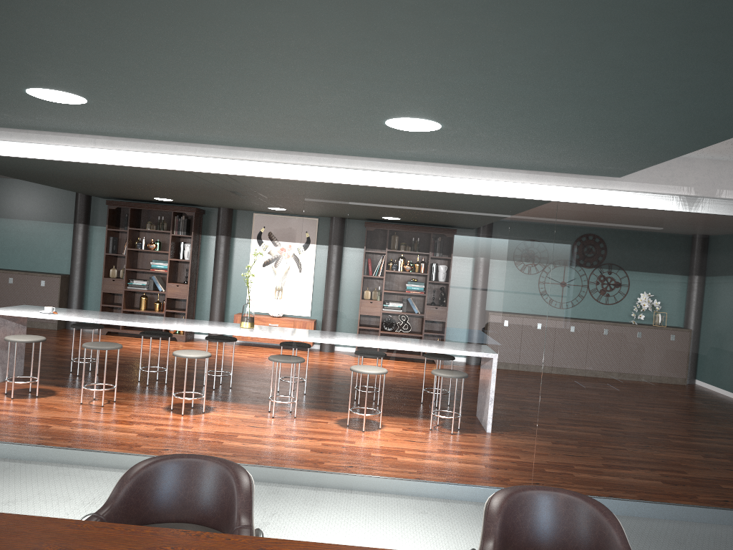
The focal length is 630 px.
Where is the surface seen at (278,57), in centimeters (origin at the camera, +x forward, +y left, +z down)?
(200, 28, -68)

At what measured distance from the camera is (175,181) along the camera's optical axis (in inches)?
244

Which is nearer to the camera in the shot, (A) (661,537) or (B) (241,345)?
(A) (661,537)

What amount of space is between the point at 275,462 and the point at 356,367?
38.5 inches

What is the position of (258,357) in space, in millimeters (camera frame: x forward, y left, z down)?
(8534, 1448, 1111)

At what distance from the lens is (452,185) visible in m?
3.87

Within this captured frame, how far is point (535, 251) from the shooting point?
3882 millimetres

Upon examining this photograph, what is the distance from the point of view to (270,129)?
3.18 m

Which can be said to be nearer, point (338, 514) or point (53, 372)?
point (338, 514)

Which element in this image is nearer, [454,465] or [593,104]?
[593,104]

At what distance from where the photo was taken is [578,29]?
1564mm

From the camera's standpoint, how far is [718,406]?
12.7 ft

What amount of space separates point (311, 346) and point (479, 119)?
6.25ft

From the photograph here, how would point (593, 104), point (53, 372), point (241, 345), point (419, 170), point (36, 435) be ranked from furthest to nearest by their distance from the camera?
1. point (241, 345)
2. point (53, 372)
3. point (36, 435)
4. point (419, 170)
5. point (593, 104)

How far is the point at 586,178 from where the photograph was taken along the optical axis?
3774 mm

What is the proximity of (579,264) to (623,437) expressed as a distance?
110 cm

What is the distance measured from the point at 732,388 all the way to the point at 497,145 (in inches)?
87.0

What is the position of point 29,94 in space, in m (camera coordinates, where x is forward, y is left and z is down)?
(2.81, 1.49, -0.80)

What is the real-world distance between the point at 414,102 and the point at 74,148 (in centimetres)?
250

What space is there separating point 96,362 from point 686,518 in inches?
185

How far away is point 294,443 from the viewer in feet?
13.0

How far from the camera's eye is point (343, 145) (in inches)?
135

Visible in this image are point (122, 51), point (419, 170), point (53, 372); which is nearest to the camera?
point (122, 51)
